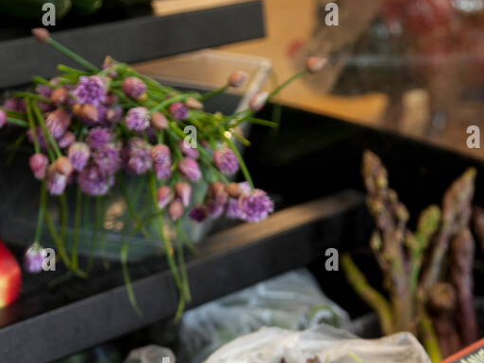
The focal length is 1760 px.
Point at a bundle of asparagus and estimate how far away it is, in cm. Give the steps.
Pixel: (427, 264)
Edges: (368, 151), (469, 342)
Span in the image = √((469 − 368)² + (342 − 151)²) = 216 px
Real span ≈ 18.7 cm
Depth = focal length × real span ÷ span in the image = 1760 × 18.7 ÷ 216 = 152.4 cm
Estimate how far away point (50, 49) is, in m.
1.30
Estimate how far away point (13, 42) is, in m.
1.28
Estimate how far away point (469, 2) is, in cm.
169.6
